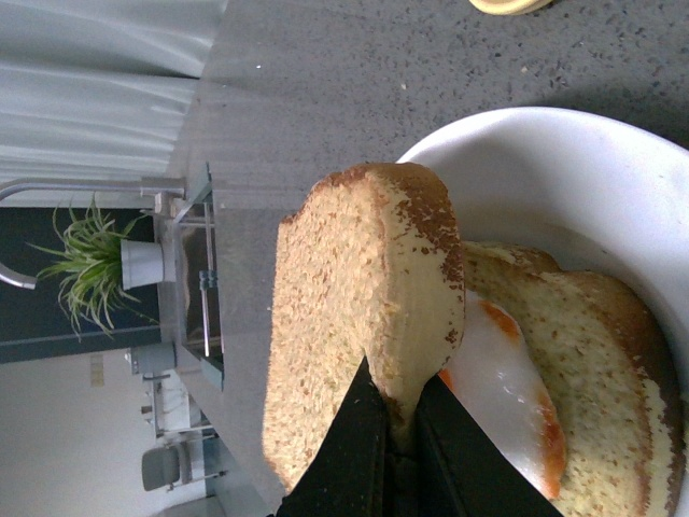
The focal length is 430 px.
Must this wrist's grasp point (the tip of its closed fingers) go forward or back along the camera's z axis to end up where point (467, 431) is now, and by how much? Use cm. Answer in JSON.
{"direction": "back", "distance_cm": 2.8}

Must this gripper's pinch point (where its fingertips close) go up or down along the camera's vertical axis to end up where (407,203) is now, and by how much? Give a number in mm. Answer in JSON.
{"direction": "up", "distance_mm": 35}

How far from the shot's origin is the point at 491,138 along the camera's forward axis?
0.442 feet

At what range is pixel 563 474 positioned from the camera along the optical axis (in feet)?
0.400

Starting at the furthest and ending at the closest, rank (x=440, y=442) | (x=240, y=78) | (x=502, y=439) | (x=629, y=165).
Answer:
(x=240, y=78) → (x=502, y=439) → (x=629, y=165) → (x=440, y=442)

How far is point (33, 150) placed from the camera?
986mm

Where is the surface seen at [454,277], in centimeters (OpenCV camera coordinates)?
(2.2, 0.3, 8.4)

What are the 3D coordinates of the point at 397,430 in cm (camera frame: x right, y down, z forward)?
(1.0, 3.0, 7.8)

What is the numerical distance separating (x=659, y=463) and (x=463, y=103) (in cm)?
14.2

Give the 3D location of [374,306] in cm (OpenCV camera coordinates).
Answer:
(0.6, 0.8, 8.4)

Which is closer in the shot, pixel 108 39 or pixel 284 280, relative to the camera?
pixel 284 280

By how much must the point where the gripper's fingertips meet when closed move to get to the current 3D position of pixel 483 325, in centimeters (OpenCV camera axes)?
(3.4, -0.4, 2.9)

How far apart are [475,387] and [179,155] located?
3.520 feet

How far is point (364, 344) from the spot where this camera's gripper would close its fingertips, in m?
0.014

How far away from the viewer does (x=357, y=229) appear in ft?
0.330

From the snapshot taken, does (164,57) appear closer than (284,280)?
No

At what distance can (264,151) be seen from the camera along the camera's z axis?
1.459 feet

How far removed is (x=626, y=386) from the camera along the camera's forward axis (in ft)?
0.351

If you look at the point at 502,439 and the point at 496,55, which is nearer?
the point at 502,439

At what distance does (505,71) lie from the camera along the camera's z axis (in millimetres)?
158

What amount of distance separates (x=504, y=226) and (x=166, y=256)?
4.528ft

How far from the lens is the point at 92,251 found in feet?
4.318

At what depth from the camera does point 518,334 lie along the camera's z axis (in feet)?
0.423

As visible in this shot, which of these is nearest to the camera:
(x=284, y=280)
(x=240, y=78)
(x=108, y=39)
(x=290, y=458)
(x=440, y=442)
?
(x=440, y=442)

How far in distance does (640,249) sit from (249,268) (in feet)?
1.522

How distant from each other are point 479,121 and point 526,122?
0.018 m

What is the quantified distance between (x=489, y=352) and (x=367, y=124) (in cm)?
17.2
